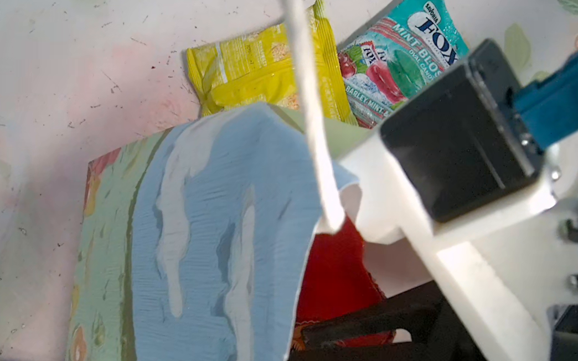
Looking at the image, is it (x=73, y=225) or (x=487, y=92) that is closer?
(x=487, y=92)

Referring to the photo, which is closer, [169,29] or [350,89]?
[350,89]

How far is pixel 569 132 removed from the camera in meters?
0.092

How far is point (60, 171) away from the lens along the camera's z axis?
0.367 m

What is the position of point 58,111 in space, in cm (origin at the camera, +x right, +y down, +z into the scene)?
(-23.5, -6.3, 38.7)

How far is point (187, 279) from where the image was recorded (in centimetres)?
14.1

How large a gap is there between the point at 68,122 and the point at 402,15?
0.356 metres

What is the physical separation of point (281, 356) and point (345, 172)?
4.8 centimetres

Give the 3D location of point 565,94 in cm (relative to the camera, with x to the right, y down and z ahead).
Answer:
(6.0, -1.6, 9.0)

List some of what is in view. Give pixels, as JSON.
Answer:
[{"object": "red-orange pack", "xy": [336, 279]}]

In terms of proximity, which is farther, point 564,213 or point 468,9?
point 468,9

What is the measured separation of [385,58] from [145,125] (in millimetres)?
248

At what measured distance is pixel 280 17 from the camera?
1.468ft

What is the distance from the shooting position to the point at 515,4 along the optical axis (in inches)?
19.19

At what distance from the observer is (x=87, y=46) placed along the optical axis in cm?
41.2

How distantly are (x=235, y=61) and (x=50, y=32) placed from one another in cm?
20.3

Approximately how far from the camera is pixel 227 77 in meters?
0.382

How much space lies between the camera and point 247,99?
37.1 centimetres
